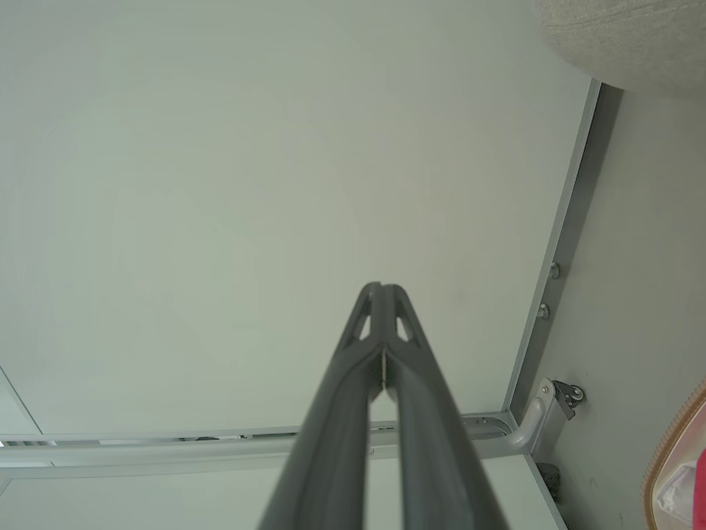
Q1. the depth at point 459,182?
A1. 25.3 in from the camera.

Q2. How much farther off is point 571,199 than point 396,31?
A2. 8.4 in more distance.

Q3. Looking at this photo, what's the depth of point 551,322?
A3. I'd say 32.7 in.

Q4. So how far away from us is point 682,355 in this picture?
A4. Point 682,355 sits about 19.3 in away.

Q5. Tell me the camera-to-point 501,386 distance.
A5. About 34.9 in.

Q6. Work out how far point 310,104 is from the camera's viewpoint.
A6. Approximately 22.8 in.

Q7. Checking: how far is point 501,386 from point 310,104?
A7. About 30.6 in, straight-line.

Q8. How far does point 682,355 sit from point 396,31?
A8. Just about 25.1 in.

